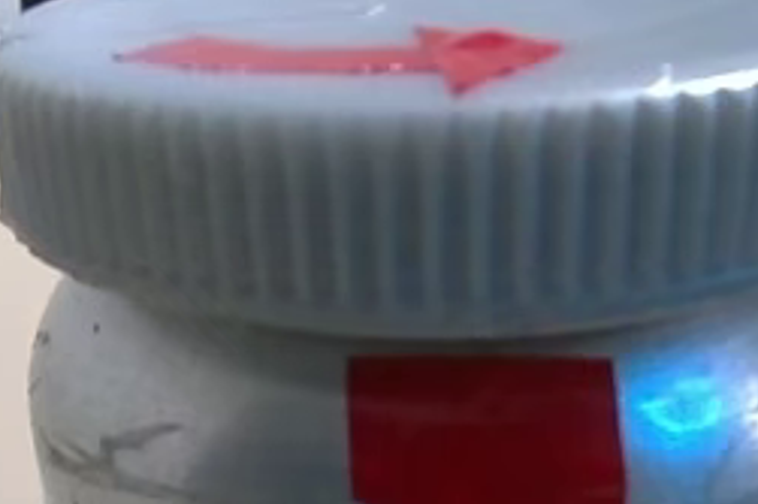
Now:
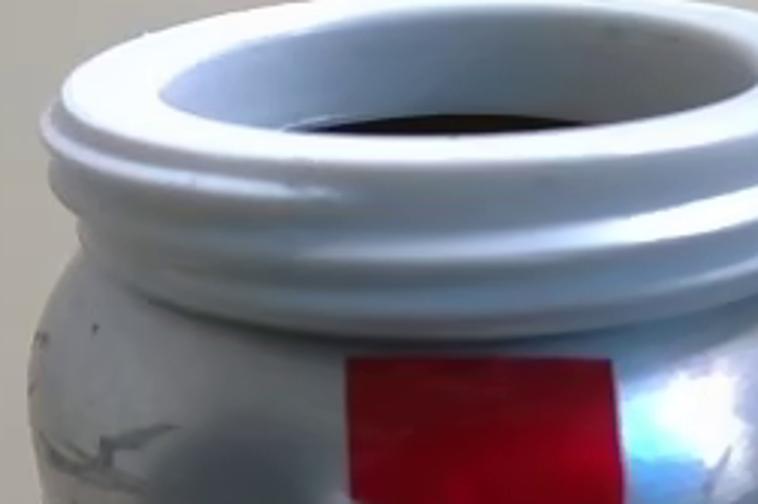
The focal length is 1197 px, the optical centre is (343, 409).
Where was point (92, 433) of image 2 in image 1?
on the gripper
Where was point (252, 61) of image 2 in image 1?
moved
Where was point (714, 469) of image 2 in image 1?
moved
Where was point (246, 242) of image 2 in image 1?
moved
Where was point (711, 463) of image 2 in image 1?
moved
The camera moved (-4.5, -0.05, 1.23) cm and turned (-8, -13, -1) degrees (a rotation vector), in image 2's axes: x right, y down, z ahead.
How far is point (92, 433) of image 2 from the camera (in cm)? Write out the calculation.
Same point in image 1: it moves with the camera, so can't triangulate
Depth by eye ≈ 7.0 cm
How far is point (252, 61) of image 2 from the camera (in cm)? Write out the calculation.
Same point in image 1: it moved, so can't triangulate
Depth by eye ≈ 8.7 cm
